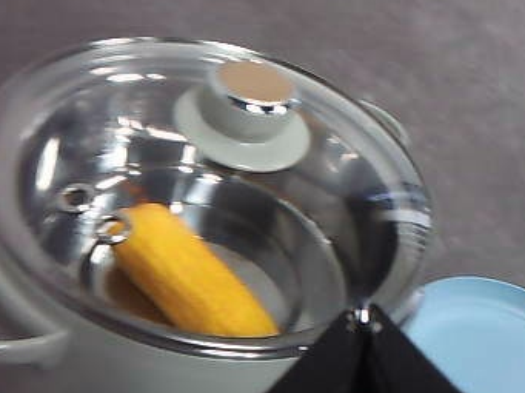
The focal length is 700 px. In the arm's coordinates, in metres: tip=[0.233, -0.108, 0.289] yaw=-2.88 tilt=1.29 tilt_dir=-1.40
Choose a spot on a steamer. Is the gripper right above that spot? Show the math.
Steamer: at (151, 386)
Spot straight below the gripper: below the picture
Error right in the picture ≈ -0.042 m
Error up in the picture ≈ 0.094 m
Picture right, in the arm's axes = (cos(yaw), sin(yaw)) = (cos(-2.88), sin(-2.88)) = (-0.966, -0.259)
Picture up, in the arm's axes = (-sin(yaw), cos(yaw)) = (0.259, -0.966)
Move = error right · picture right + error up · picture up = -0.042 · (-0.966, -0.259) + 0.094 · (0.259, -0.966) = (0.065, -0.080) m
Target = tip + move = (0.233, -0.108) + (0.065, -0.080) = (0.298, -0.188) m
Distance to move = √(0.065² + (-0.080)²) = 0.103 m
Lined up (within 0.02 m)? 0.103 ≥ 0.02, so no
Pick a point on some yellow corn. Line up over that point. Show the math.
Yellow corn: at (191, 275)
Spot straight below the gripper: below the picture
Error right in the picture ≈ -0.040 m
Error up in the picture ≈ 0.179 m
Picture right, in the arm's axes = (cos(yaw), sin(yaw)) = (cos(-2.88), sin(-2.88)) = (-0.966, -0.259)
Picture up, in the arm's axes = (-sin(yaw), cos(yaw)) = (0.259, -0.966)
Move = error right · picture right + error up · picture up = -0.040 · (-0.966, -0.259) + 0.179 · (0.259, -0.966) = (0.085, -0.163) m
Target = tip + move = (0.233, -0.108) + (0.085, -0.163) = (0.318, -0.271) m
Distance to move = √(0.085² + (-0.163)²) = 0.184 m
Lined up to begin with (within 0.02 m)? 0.184 ≥ 0.02, so no
